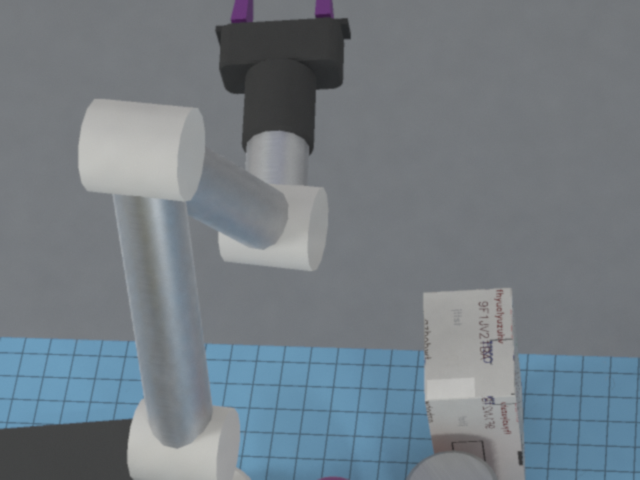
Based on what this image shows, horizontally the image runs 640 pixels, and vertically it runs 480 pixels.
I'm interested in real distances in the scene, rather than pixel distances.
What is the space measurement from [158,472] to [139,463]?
1.6cm

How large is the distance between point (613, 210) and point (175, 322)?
54.03 inches

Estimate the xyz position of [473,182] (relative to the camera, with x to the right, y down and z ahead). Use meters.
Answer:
(0.201, -0.075, 2.935)

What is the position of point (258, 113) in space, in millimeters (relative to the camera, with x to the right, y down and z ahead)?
(-48, -98, 1741)

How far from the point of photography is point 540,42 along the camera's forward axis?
10.018ft

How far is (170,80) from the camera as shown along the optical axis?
121.98 inches

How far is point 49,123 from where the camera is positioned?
3082 millimetres

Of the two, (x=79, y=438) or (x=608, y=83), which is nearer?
(x=79, y=438)

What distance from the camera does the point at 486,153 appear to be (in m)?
2.959

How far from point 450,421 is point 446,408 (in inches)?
0.78

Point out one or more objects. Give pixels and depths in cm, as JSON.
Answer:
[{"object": "box", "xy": [474, 377], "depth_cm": 168.8}]

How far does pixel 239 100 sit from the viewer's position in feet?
10.048

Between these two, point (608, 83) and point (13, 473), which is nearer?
point (13, 473)

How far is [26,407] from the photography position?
190.6cm

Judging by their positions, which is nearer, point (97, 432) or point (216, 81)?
point (97, 432)

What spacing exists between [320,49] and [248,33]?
6.2cm

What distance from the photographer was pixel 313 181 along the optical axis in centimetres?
296.9

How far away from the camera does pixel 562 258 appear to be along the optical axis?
9.349 feet
